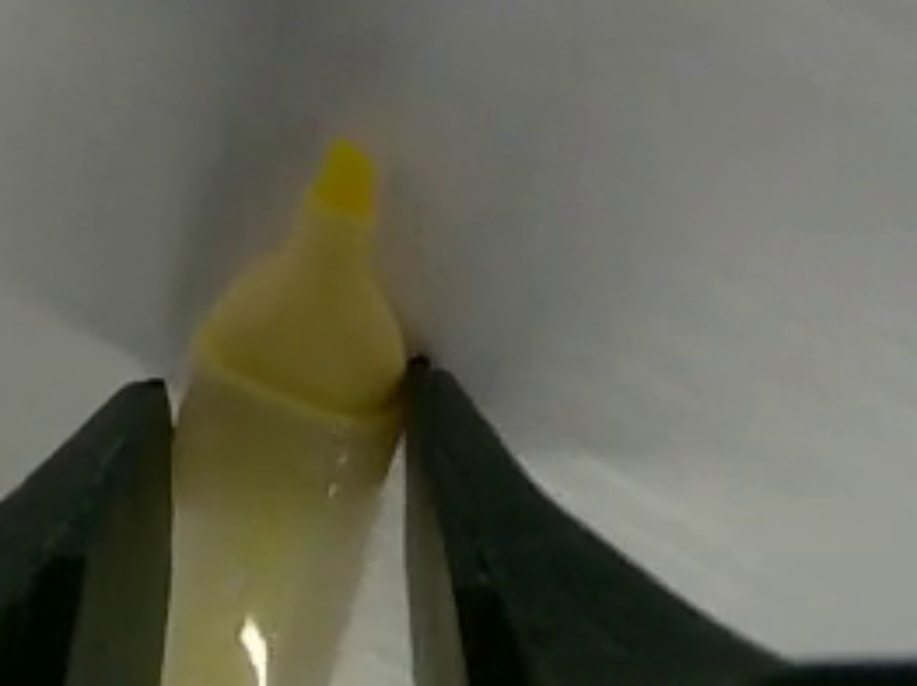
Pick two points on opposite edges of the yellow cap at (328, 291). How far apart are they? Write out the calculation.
Physical size ~ 1.7 cm
Edges: (275, 252), (405, 348)
Size in pixels = sqrt((405 - 275)**2 + (348 - 252)**2) = 162 px
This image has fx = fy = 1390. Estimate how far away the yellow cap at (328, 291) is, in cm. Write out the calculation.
Distance from the camera = focal length * physical size / size in pixels = 1390 * 1.7 / 162 = 14.6 cm
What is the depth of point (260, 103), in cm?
14.0
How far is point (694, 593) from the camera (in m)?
0.16
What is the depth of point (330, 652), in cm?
16.2
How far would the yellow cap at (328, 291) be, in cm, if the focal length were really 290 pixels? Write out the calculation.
Distance from the camera = focal length * physical size / size in pixels = 290 * 1.7 / 162 = 3.0 cm
